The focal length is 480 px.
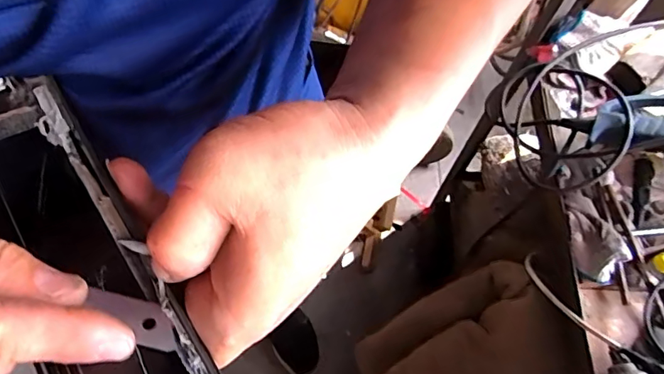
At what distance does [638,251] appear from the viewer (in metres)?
0.65

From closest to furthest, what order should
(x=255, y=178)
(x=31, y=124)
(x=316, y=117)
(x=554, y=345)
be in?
(x=255, y=178) < (x=316, y=117) < (x=31, y=124) < (x=554, y=345)

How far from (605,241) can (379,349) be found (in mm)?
438

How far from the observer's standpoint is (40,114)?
0.698 ft

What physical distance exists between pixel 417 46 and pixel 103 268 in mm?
164

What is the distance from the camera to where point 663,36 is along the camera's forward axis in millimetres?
782

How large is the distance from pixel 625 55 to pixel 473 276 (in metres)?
0.39

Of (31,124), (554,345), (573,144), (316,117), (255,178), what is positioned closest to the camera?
(255,178)

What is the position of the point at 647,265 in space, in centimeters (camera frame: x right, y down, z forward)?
(38.9, 10.0, 64.6)

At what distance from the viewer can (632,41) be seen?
2.592 ft

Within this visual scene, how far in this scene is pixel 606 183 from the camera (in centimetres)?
68.3

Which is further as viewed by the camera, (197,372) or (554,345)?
(554,345)

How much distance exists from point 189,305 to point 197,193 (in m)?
0.05

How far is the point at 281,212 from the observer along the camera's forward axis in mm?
171

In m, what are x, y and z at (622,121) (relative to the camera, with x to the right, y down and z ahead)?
(0.377, -0.084, 0.688)

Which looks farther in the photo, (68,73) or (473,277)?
(473,277)

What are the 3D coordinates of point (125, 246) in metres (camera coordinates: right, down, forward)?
(-0.089, 0.025, 0.198)

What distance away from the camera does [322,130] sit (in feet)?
0.60

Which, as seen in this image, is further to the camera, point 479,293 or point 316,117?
point 479,293

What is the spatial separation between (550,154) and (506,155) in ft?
1.02

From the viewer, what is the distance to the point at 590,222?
0.67 metres

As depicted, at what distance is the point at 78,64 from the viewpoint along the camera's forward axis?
0.21 meters

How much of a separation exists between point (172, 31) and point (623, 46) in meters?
0.77
